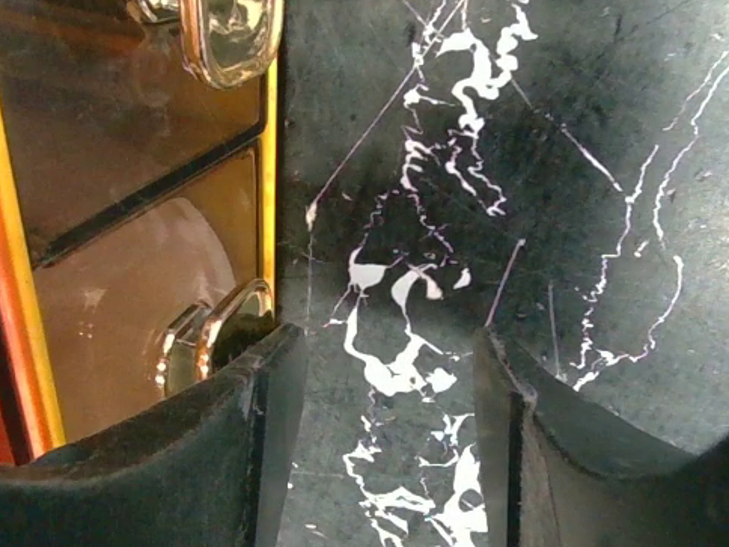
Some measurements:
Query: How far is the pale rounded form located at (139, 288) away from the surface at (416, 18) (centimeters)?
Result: My estimate is 8 centimeters.
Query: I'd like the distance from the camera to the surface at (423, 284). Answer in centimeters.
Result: Around 16 centimeters.
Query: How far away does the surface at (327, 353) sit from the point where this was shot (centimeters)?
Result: Roughly 18 centimeters.
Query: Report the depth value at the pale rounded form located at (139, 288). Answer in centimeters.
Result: The camera is 13 centimeters from the pale rounded form located at (139, 288).
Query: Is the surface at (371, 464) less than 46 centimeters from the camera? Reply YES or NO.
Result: YES.
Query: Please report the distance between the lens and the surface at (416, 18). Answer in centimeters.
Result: Around 13 centimeters.
